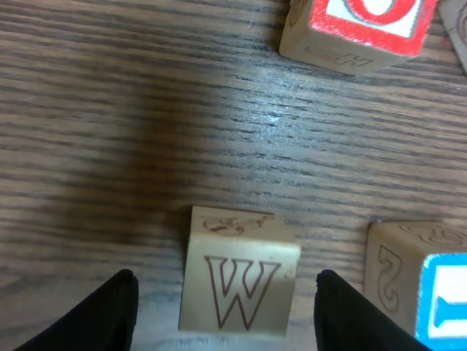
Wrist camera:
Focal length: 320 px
Prompt: Dragging the mouse pointer from the pale block at (243,254) to the blue-faced cube at (445,277) in this image, which way would it move, right or left?
Response: Right.

Prompt: Imagine a barrier running down the left edge of the frame. Which would be nearer to it sideways, the blue-faced cube at (445,277) or the pale block at (243,254)?
Response: The pale block.

